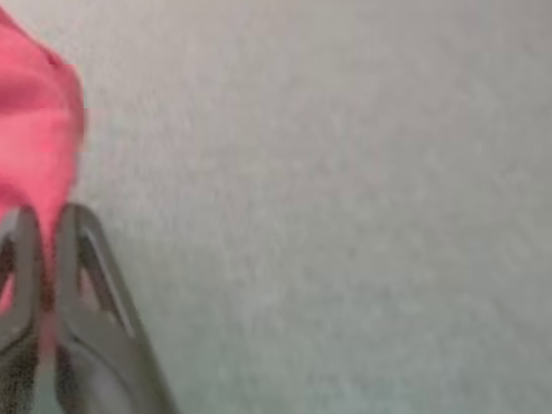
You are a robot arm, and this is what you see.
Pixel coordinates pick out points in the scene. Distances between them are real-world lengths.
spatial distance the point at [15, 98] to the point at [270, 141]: 0.160 metres
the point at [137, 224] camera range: 0.236 metres
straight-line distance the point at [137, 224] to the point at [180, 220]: 0.015 metres
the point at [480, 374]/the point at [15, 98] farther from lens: the point at [480, 374]
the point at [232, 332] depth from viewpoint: 0.211 metres
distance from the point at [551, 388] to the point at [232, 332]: 0.082 metres
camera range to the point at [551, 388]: 0.211 metres
